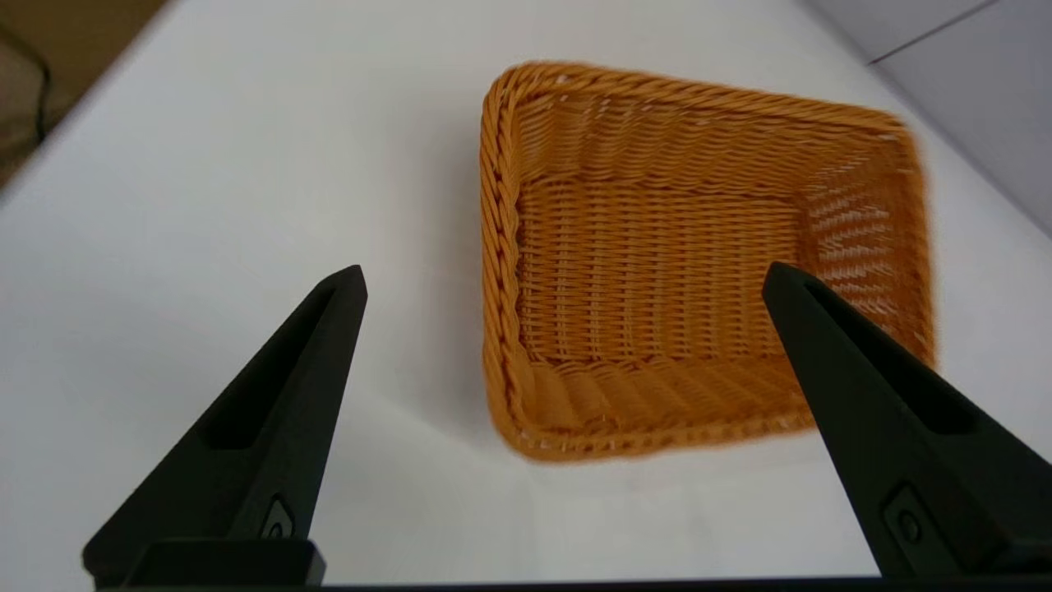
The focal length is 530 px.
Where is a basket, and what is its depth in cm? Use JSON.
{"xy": [666, 182], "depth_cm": 38.5}
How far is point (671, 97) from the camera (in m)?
0.306
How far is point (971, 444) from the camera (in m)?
0.074
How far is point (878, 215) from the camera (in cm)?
37.6
